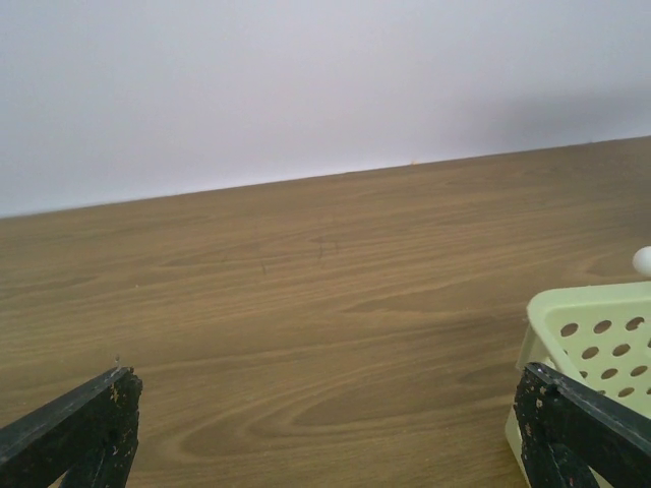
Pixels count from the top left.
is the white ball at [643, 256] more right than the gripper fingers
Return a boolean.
True

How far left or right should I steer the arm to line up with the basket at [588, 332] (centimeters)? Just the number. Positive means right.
11.1

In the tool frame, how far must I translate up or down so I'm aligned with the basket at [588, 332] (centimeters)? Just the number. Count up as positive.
-3.2

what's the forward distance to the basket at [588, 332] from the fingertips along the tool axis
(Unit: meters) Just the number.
0.064

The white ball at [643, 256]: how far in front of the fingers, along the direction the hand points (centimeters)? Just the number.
10.2

